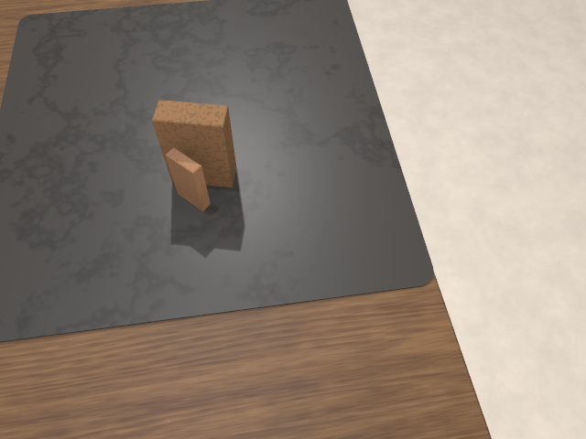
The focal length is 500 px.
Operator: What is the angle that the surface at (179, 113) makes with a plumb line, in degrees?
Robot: Approx. 90°
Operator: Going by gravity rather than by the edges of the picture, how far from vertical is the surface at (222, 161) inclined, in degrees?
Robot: Approx. 0°
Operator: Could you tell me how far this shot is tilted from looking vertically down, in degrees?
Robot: Approx. 31°
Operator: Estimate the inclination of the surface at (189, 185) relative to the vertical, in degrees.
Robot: Approx. 0°
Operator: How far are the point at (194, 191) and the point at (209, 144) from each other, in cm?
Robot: Approx. 4.1 cm
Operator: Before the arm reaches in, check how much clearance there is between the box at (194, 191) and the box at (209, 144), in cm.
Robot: Approx. 0.4 cm
